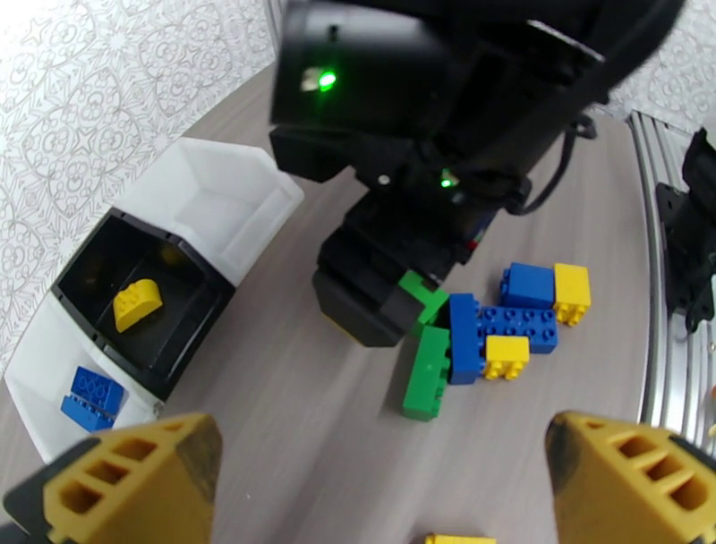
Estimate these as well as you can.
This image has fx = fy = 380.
> is the spot at (311, 486) closer than 0.4 meters to the camera
Reply YES or NO.
YES.
> is the spot at (216, 108) closer than 1.4 meters to the camera
Reply YES or NO.
YES.
> is the spot at (550, 471) closer than 0.13 meters to the camera
Reply YES or NO.
YES.
> is the spot at (259, 113) closer than 0.23 meters to the camera
Reply YES or NO.
NO.
> is the spot at (99, 138) closer than 0.99 meters to the camera
Reply YES or NO.
YES.
> is the spot at (188, 239) closer than 0.7 meters to the camera
Reply YES or NO.
YES.
